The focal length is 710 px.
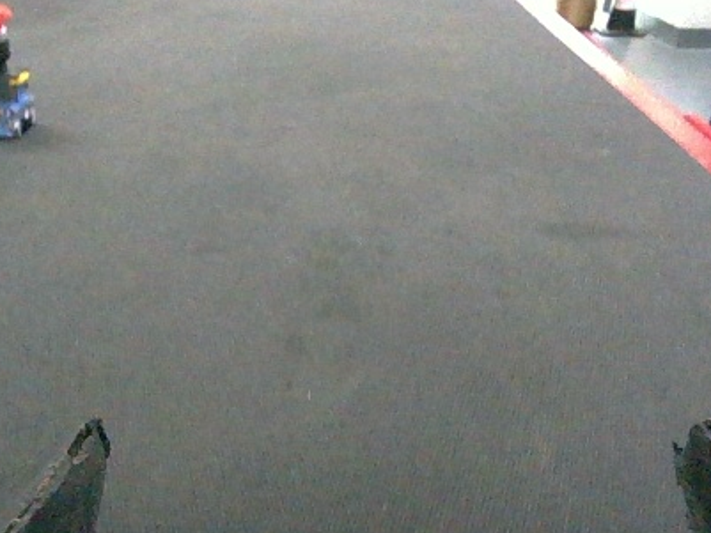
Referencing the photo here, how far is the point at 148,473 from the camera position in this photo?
22.6cm

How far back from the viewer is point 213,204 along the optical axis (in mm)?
386

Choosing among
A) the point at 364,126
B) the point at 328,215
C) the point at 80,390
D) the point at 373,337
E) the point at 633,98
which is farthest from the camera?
the point at 633,98

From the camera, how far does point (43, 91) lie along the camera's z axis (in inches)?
21.94

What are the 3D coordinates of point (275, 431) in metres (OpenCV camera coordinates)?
(-0.028, 0.057, 0.242)

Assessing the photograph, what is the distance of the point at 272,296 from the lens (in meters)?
0.309

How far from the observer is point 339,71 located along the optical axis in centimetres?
63.5

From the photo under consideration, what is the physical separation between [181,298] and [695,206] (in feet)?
0.940

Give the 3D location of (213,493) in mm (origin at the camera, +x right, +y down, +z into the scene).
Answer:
(-45, 72, 222)

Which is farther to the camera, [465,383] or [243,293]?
[243,293]

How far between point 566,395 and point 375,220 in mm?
149

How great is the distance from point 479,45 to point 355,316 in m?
0.523

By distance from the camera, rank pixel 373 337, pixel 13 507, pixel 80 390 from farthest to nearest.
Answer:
pixel 373 337
pixel 80 390
pixel 13 507

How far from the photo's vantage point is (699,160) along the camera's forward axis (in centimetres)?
46.8

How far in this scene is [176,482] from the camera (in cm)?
22.4

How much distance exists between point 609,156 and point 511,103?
0.398 feet

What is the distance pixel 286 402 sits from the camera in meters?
0.252

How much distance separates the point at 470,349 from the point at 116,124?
0.325 metres

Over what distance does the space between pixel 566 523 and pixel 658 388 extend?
75 mm

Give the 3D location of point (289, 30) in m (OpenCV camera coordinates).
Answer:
(-0.073, -0.259, 0.781)

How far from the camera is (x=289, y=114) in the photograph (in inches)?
20.59

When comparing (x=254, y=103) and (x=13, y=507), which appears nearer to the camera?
(x=13, y=507)

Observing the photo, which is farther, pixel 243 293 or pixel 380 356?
pixel 243 293
